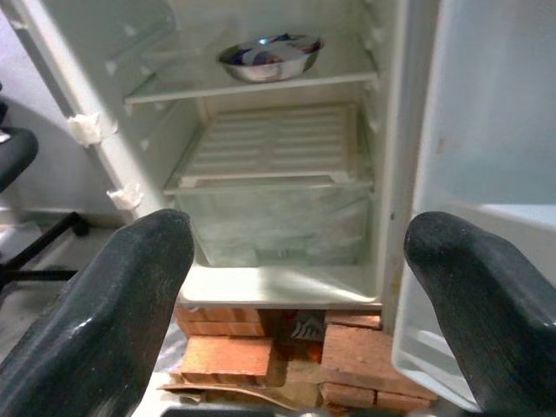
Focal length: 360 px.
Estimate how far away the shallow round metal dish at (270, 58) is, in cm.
49.6
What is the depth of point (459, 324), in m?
0.078
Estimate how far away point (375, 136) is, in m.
0.550
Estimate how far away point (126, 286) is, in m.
0.063
